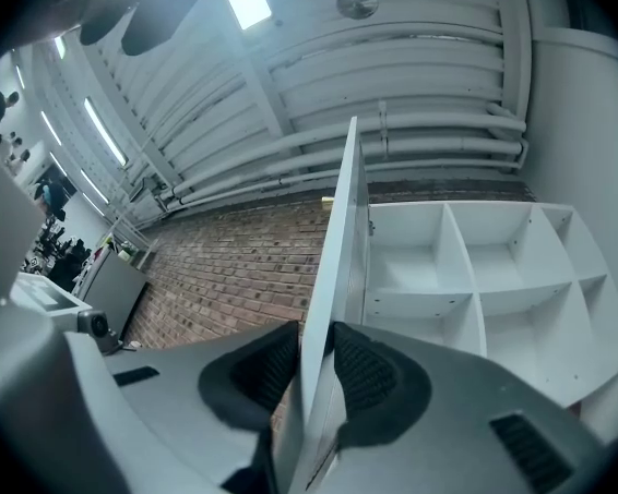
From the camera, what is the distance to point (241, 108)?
1.135 m

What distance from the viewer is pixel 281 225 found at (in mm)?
1136

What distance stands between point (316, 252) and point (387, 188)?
666 mm

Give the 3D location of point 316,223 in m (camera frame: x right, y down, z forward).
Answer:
(0.044, -0.152, 1.032)

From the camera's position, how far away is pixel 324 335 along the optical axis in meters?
0.102

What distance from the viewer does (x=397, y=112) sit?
916 millimetres

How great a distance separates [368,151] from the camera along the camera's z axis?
0.894 metres

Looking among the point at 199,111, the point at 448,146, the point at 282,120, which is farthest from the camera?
the point at 199,111

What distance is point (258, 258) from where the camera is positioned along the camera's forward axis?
1.006m

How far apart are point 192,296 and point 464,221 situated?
60.92 inches

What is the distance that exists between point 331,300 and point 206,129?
204.3cm

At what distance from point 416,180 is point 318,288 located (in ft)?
4.049

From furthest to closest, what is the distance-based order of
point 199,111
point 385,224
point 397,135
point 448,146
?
point 199,111
point 397,135
point 448,146
point 385,224

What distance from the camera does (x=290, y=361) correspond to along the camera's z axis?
0.316 feet

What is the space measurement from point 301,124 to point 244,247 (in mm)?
1086

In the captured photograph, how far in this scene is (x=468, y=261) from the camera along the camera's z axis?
0.998 feet

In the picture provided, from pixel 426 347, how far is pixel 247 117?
5.758 ft

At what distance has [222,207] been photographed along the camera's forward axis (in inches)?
67.03

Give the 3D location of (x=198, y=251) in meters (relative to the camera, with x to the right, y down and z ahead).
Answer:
(-0.987, 0.040, 1.326)

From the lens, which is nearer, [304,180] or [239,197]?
[304,180]

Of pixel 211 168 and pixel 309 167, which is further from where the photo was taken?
pixel 211 168

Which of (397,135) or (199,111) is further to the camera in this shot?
(199,111)

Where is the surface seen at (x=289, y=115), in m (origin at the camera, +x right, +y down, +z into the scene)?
(-0.166, -1.078, 1.133)
